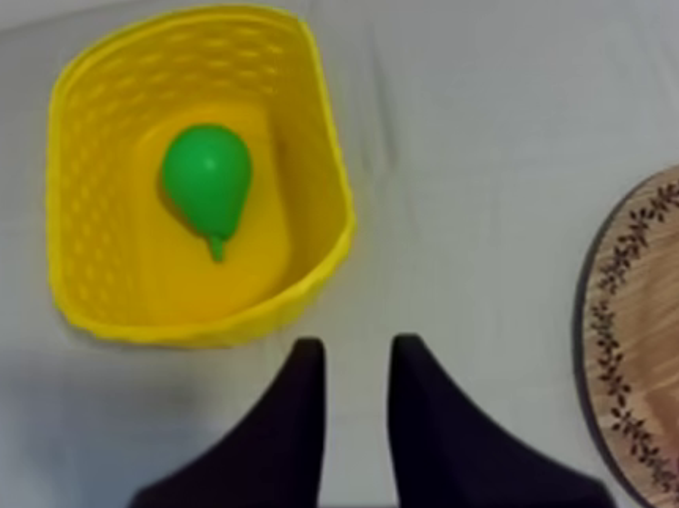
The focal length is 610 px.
Q1. Could you tell me how far apart the spot at (604, 3) and the wooden board near (654, 316) really are?
A1. About 32.3 centimeters

Q2. What depth does the camera see the cloth near (495, 103) at?
A2. About 50.7 centimeters

Q3. From the camera, how far is the yellow basket near (87, 167)?
A3. About 42.0 centimeters

Q4. Estimate the real-world distance between the pear near (208, 175) and the cloth near (495, 103).
A4. About 25.5 centimeters

Q5. What is the distance between the camera and the pear near (208, 175)?
A5. About 42.1 centimeters

Q6. Which is nearer in depth, the spot at (604, 3) or the wooden board near (654, 316)?
A6. The wooden board near (654, 316)

Q7. Determine the distance from the yellow basket near (87, 167) to the spot at (670, 103).
A7. About 51.3 centimeters

